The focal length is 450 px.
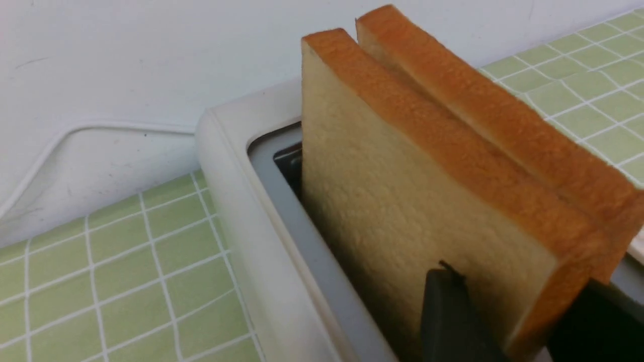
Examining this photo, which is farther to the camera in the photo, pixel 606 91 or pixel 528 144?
pixel 606 91

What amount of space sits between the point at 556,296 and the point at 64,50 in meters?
0.35

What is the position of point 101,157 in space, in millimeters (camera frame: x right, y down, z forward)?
(-190, -25, 388)

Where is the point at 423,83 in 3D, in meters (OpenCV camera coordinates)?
(0.028, -0.030, 0.132)

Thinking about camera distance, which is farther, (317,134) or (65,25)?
(65,25)

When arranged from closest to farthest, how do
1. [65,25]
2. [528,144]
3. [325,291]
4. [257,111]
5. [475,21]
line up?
[528,144] → [325,291] → [257,111] → [65,25] → [475,21]

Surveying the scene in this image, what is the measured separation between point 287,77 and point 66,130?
18.8 centimetres

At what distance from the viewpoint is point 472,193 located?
101mm

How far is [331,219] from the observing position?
0.18 meters

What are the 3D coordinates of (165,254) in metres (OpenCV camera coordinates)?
(-0.127, 0.054, 0.364)

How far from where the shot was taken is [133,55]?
1.137 feet

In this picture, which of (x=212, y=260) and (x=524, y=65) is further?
(x=524, y=65)

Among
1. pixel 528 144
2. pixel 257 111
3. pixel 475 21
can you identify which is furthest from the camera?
pixel 475 21

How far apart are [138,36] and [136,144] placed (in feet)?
0.32

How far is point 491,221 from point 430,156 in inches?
0.87

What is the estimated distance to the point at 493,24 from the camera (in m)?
0.48

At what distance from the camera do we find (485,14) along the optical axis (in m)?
0.47

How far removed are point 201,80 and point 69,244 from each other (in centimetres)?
17.5

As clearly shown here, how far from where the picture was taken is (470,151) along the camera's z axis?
0.11 meters

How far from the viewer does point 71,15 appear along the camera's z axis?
1.020 ft

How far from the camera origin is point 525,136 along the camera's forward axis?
11.3 cm

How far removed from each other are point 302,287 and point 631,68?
516mm

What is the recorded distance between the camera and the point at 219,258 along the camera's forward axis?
35.7cm
